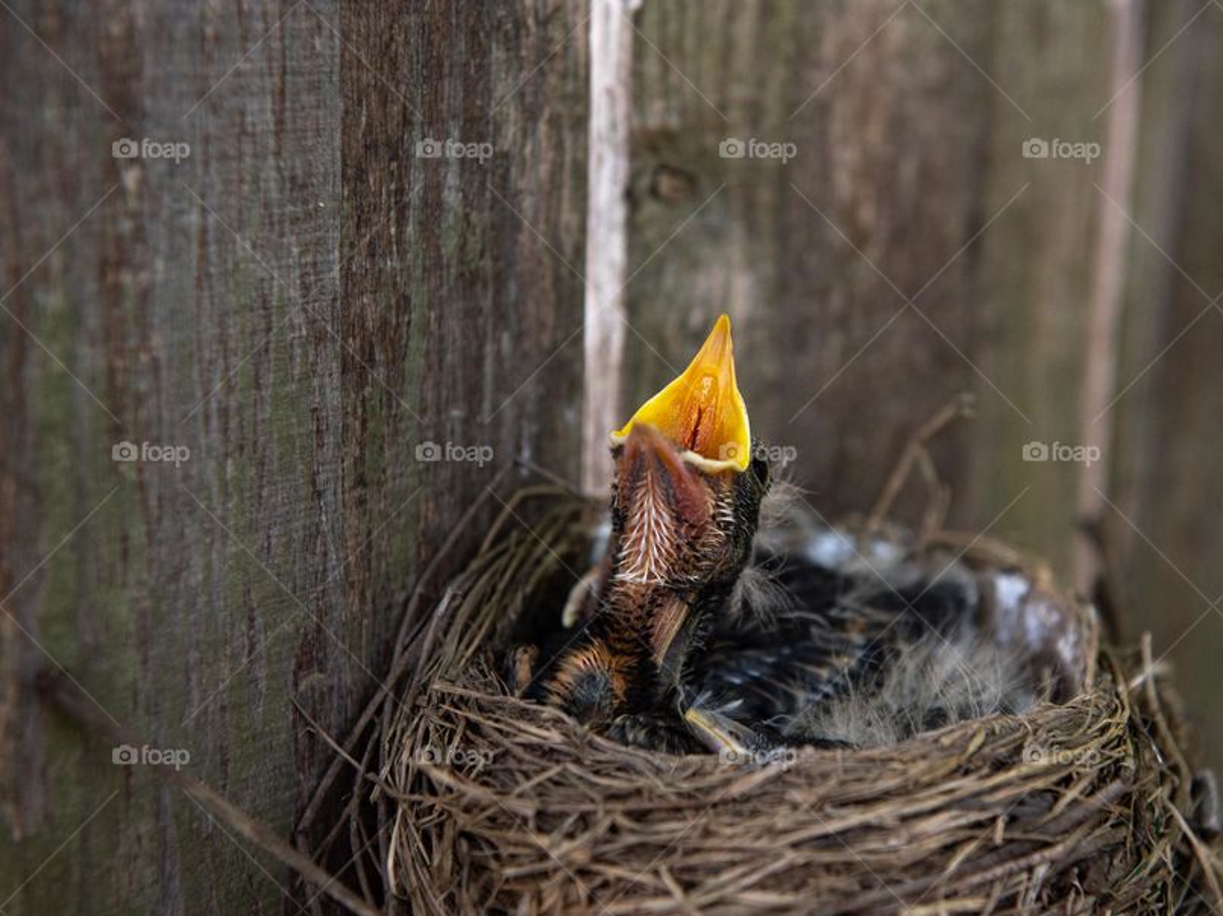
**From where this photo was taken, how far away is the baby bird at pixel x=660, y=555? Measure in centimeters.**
about 36.3 cm

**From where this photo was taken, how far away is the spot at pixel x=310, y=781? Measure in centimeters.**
about 32.9 cm

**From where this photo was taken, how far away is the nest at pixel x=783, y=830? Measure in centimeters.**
about 31.6 cm

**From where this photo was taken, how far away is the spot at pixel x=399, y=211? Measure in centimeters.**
about 33.1 cm

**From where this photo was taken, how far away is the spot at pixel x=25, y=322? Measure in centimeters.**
about 28.1 cm

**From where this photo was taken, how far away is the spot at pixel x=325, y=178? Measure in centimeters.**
about 31.4 cm

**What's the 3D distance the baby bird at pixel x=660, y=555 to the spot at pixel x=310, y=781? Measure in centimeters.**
about 7.1 cm

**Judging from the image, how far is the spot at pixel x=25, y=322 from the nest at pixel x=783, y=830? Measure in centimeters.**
about 12.8 cm

